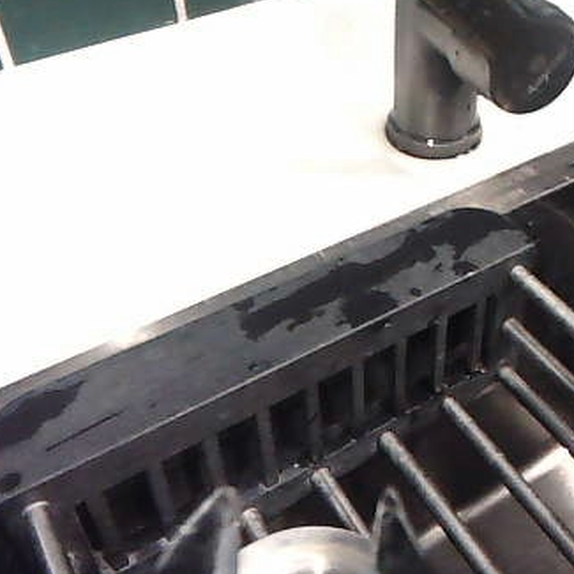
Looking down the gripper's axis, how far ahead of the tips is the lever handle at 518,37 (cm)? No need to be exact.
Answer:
~21 cm
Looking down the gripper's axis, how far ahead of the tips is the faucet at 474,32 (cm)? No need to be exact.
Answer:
~21 cm
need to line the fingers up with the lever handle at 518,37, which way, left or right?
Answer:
right
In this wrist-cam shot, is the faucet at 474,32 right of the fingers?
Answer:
yes
